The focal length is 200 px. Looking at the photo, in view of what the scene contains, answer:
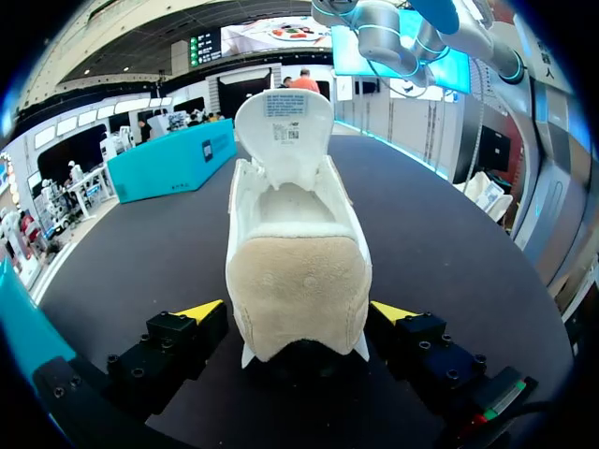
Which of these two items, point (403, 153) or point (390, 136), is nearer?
point (403, 153)

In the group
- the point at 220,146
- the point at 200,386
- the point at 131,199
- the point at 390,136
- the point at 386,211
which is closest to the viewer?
the point at 200,386

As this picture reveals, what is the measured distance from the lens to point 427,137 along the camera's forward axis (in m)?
2.923

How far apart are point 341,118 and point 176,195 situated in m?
7.231

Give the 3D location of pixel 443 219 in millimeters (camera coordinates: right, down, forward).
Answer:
(249, -17, 272)

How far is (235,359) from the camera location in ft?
0.415

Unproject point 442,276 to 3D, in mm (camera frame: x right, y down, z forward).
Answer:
(166, 54, 178)

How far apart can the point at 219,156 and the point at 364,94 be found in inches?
239.28

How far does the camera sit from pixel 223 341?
0.454 feet

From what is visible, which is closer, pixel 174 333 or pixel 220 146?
pixel 174 333

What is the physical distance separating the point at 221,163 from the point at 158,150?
22.6 centimetres

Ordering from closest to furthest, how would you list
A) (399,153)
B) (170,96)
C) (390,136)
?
1. (399,153)
2. (390,136)
3. (170,96)

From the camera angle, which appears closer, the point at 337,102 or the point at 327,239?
the point at 327,239

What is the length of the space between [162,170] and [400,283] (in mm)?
503

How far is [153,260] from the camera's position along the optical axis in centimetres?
22.2

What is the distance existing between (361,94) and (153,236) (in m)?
6.379

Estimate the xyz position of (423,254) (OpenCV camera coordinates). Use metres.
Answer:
(0.157, 0.032, 0.211)

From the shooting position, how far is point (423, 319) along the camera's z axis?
66 millimetres

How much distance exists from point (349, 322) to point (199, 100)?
8.341 meters

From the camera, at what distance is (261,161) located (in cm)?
17.4

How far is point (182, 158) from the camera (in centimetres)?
36.2

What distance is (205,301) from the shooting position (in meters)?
0.174

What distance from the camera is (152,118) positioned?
15.386ft
